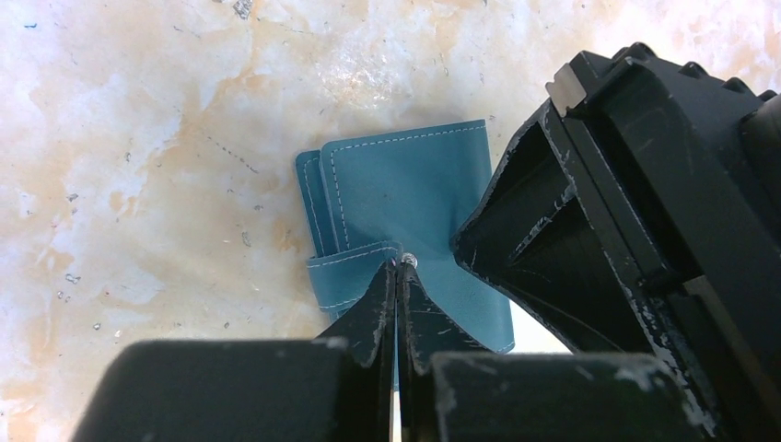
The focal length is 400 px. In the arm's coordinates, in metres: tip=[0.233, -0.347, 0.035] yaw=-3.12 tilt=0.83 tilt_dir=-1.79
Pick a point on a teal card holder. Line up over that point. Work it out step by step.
Teal card holder: pixel (405, 198)
Going straight down, the gripper lands at: (382, 261)
Gap right in the picture ≈ 0.007 m
Gap up in the picture ≈ 0.028 m
Picture right, in the arm's axes = (cos(yaw), sin(yaw)) = (cos(-3.12), sin(-3.12)) = (-1.000, -0.022)
Picture up, in the arm's axes = (-sin(yaw), cos(yaw)) = (0.022, -1.000)
Move = gap right × picture right + gap up × picture up = 0.007 × (-1.000, -0.022) + 0.028 × (0.022, -1.000) = (-0.006, -0.028) m
Goal = tip + move = (0.233, -0.347) + (-0.006, -0.028) = (0.227, -0.375) m
Distance to move = √((-0.006)² + (-0.028)²) = 0.029 m
Lined up to begin with (within 0.02 m)? 0.029 ≥ 0.02, so no
